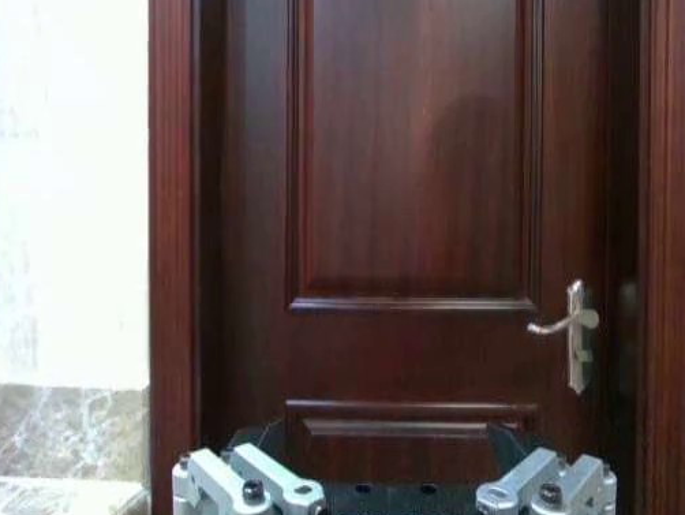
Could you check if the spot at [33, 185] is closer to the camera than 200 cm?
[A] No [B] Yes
B
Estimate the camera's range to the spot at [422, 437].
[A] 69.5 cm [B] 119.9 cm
A
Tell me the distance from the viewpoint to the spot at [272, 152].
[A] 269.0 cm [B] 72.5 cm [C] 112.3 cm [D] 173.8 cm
B
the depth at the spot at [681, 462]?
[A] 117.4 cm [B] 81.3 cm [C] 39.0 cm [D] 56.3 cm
D
